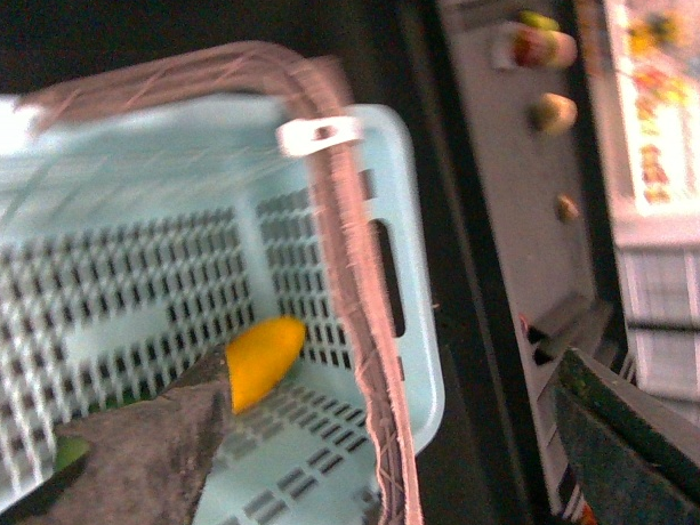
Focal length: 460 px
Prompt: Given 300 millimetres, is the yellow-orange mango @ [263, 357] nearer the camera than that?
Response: No.

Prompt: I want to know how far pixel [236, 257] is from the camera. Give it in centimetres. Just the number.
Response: 45.2

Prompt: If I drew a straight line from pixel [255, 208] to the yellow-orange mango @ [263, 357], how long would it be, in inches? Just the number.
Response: 5.6

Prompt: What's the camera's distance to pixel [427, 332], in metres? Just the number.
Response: 0.382

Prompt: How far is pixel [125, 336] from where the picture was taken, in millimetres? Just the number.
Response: 380

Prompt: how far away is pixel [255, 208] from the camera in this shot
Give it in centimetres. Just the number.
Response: 44.3

